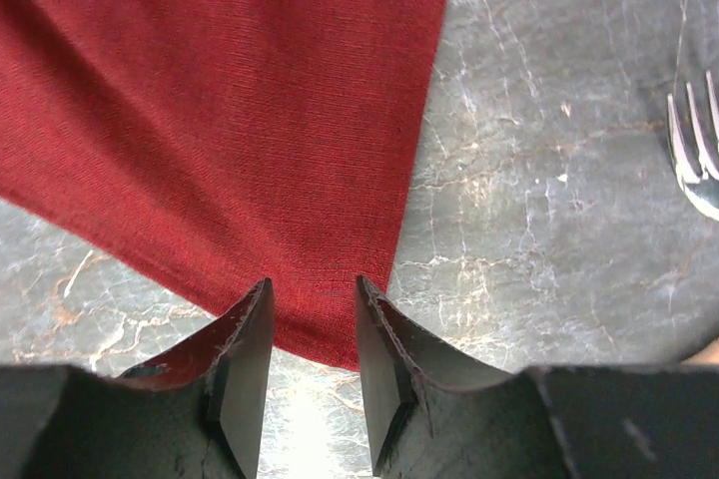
Input: left shift needed to align gripper with the fork seen at [713, 182]?
a: No
b: Yes
Output: a: No
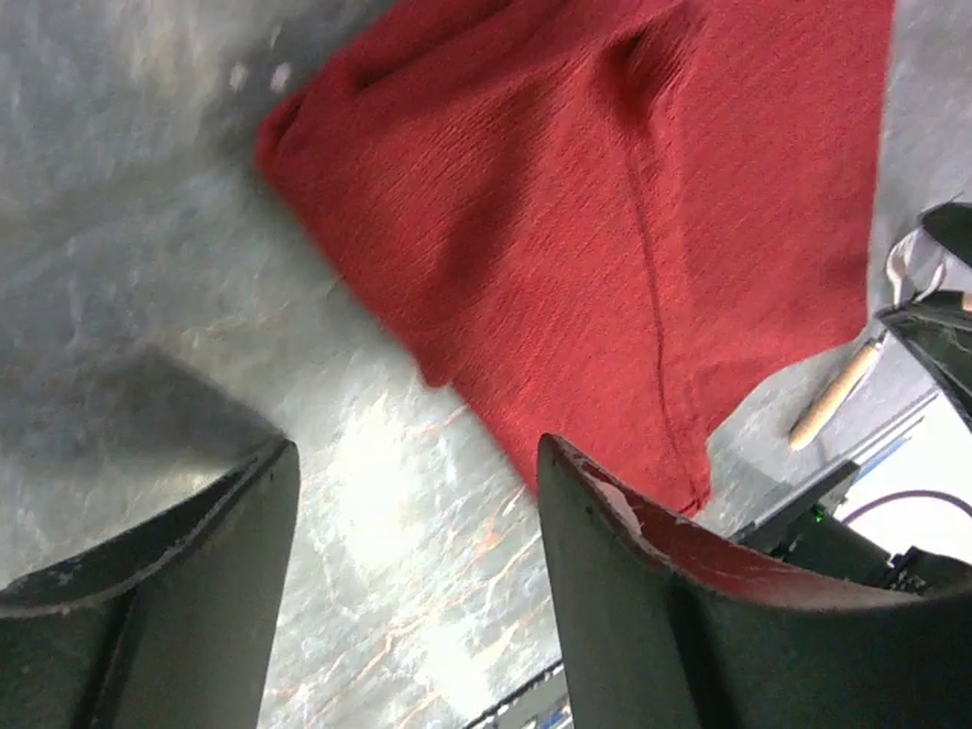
Input: left shift needed to align gripper with the red napkin seen at [568, 170]?
a: Yes
b: No
Output: b: No
